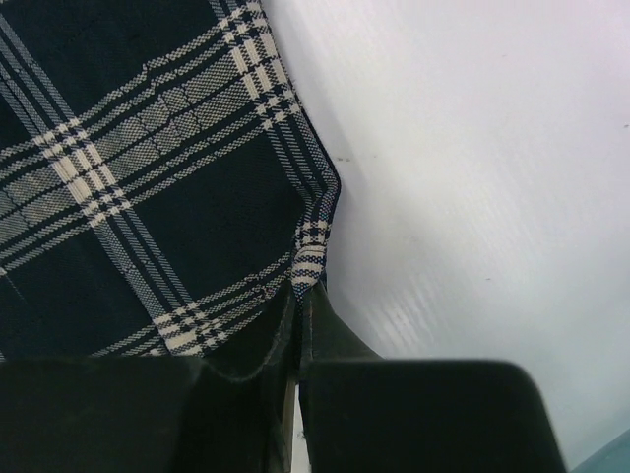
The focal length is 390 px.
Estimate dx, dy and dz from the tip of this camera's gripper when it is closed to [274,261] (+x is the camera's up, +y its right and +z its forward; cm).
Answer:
(1.0, -1.2, 0.6)

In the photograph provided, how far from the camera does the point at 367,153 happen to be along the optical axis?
153mm

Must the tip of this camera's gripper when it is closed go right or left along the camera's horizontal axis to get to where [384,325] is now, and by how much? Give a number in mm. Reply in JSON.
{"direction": "right", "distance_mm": 33}

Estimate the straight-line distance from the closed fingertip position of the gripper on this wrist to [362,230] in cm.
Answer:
3.4

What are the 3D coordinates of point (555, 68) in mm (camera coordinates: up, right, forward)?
(66, 93, 149)

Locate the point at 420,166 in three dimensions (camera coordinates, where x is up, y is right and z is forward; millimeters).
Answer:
(29, 41, 153)

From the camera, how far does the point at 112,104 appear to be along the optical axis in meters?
0.147

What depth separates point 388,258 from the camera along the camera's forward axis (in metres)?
0.158

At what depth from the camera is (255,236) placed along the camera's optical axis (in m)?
0.153

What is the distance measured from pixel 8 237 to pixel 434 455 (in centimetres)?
18.3

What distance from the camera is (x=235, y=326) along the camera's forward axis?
0.524 feet

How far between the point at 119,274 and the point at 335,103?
0.362 ft

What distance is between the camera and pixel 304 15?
147 mm

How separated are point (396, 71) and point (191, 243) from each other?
0.104 metres

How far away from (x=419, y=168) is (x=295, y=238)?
0.184 feet

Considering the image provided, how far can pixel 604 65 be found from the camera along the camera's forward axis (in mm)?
150

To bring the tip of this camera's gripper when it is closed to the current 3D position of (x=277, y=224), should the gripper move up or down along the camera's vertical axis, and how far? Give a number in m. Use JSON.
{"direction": "up", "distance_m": 0.025}

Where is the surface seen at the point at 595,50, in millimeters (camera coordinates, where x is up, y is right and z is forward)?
(73, 107, 149)

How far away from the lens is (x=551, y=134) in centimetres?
15.3

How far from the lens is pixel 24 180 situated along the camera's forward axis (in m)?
0.151

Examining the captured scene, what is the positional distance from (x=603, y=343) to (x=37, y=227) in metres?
0.237

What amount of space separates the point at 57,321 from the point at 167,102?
0.099 m
